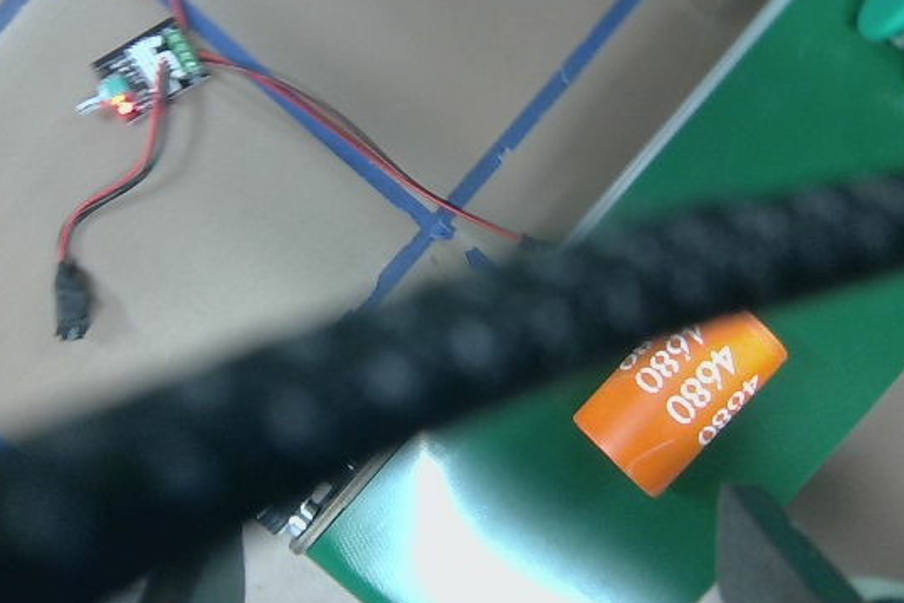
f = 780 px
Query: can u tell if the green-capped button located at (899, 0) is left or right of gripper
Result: Right
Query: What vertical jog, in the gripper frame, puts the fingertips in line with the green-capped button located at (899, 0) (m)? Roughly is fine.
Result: 0.13 m up
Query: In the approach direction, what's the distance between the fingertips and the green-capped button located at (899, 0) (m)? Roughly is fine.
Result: 0.18 m
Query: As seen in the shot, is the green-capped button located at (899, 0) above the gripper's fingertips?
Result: Yes
